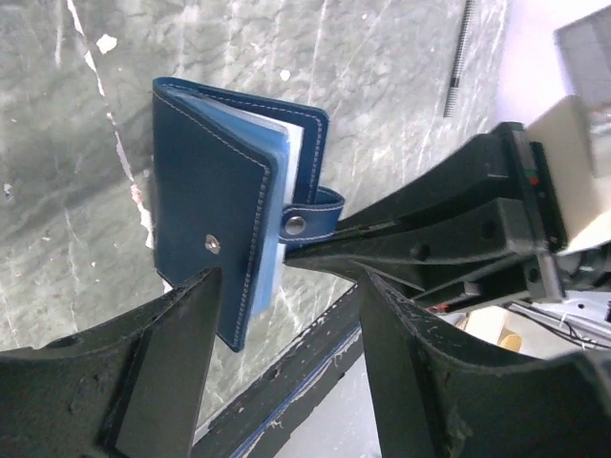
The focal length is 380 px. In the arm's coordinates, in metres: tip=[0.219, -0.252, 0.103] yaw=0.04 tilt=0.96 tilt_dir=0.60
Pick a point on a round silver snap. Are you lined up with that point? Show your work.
Round silver snap: pixel (296, 224)
Spot straight below the gripper: (272, 263)
Gap right in the image ≈ 0.017 m
Gap up in the image ≈ 0.012 m
Image right, in the arm's axes = (cos(yaw), sin(yaw)) = (cos(0.04), sin(0.04)) = (0.999, 0.040)
Image up, in the arm's axes = (-sin(yaw), cos(yaw)) = (-0.040, 0.999)
Move = gap right × image right + gap up × image up = 0.017 × (0.999, 0.040) + 0.012 × (-0.040, 0.999) = (0.017, 0.013) m
Goal = tip + move = (0.219, -0.252) + (0.017, 0.013) = (0.236, -0.239) m
Distance to move = √(0.017² + 0.013²) = 0.021 m
Lined up (within 0.02 m)? 0.021 ≥ 0.02, so no
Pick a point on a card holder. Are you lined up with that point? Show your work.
Card holder: pixel (223, 176)
Spot straight below the gripper: (272, 263)
Gap right in the image ≈ -0.012 m
Gap up in the image ≈ 0.040 m
Image right, in the arm's axes = (cos(yaw), sin(yaw)) = (cos(0.04), sin(0.04)) = (0.999, 0.040)
Image up, in the arm's axes = (-sin(yaw), cos(yaw)) = (-0.040, 0.999)
Move = gap right × image right + gap up × image up = -0.012 × (0.999, 0.040) + 0.040 × (-0.040, 0.999) = (-0.014, 0.039) m
Goal = tip + move = (0.219, -0.252) + (-0.014, 0.039) = (0.205, -0.213) m
Distance to move = √((-0.014)² + 0.039²) = 0.041 m
Lined up (within 0.02 m)? 0.041 ≥ 0.02, so no
